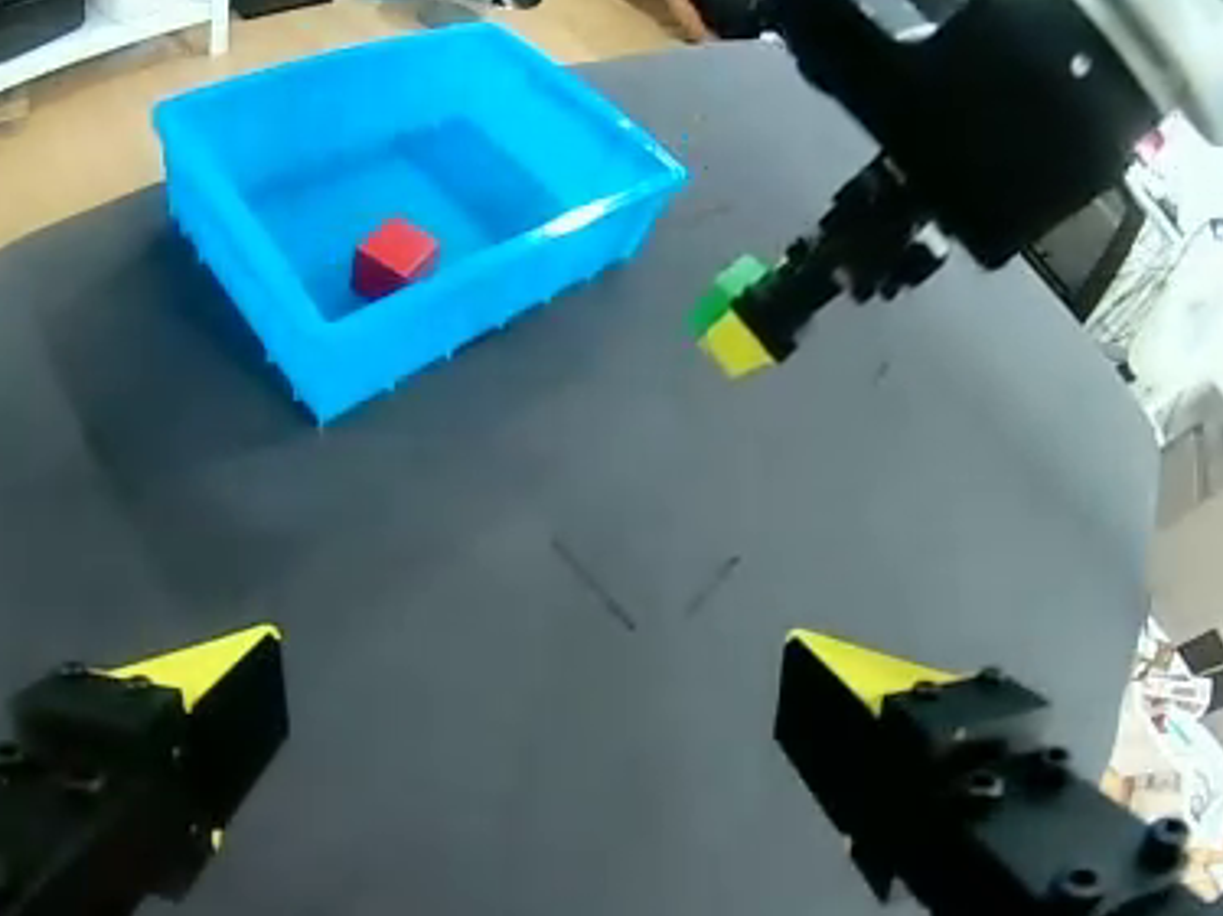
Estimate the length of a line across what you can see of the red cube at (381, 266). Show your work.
Actual size ≈ 4.2 cm
Opposite edges: (355, 290), (421, 232)
Size in pixels = √((421 − 355)² + (290 − 232)²) = 88 px
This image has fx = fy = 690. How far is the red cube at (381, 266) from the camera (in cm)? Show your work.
Depth = focal length × actual size ÷ size in pixels = 690 × 4.2 ÷ 88 = 32.9 cm
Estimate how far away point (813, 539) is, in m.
0.329
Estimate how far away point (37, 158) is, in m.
1.204
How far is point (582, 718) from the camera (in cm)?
24.8
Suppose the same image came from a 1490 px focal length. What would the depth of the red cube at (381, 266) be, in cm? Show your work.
Depth = focal length × actual size ÷ size in pixels = 1490 × 4.2 ÷ 88 = 71.1 cm
